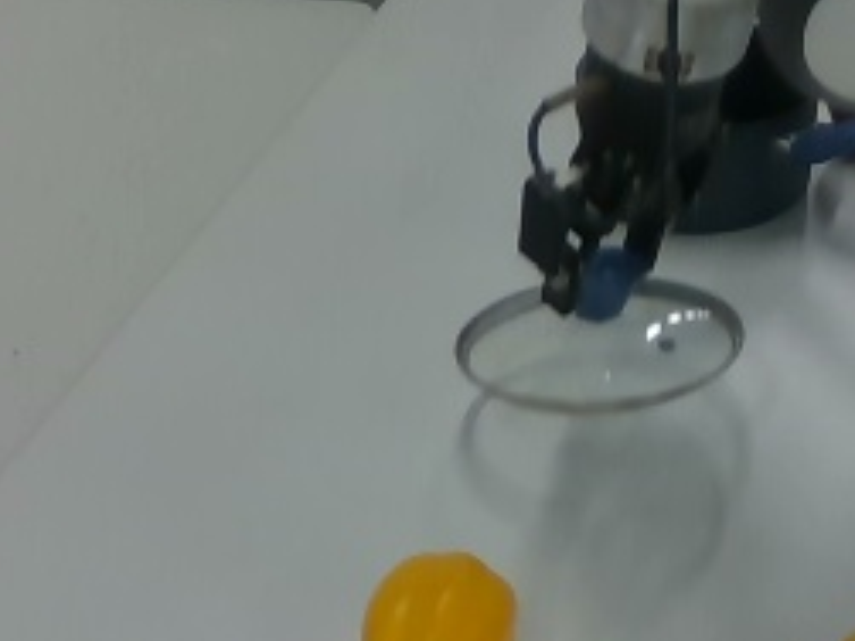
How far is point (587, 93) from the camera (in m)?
1.084
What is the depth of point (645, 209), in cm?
119.1
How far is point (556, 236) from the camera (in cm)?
111.3
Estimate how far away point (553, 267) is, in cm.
113.3
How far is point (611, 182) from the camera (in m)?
1.115
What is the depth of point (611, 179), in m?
1.113
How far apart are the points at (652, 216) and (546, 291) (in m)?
0.077
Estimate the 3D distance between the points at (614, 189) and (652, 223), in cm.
7.7
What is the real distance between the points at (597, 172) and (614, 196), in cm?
2.4
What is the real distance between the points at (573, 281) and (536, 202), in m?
0.071
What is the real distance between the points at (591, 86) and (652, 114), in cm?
3.7
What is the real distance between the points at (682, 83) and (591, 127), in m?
0.056
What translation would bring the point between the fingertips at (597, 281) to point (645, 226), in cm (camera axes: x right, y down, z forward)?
2.7, -3.1, -0.7
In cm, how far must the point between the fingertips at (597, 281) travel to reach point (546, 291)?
4.3
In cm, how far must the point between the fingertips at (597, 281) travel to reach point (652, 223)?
4.5
